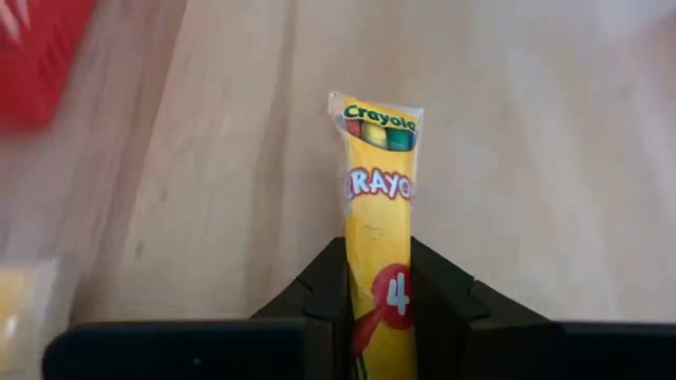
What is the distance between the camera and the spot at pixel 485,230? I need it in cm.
Looks like 13.7 centimeters.
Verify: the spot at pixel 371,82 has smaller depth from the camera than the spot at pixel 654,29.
yes
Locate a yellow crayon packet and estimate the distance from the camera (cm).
379,201, 9.0 centimeters
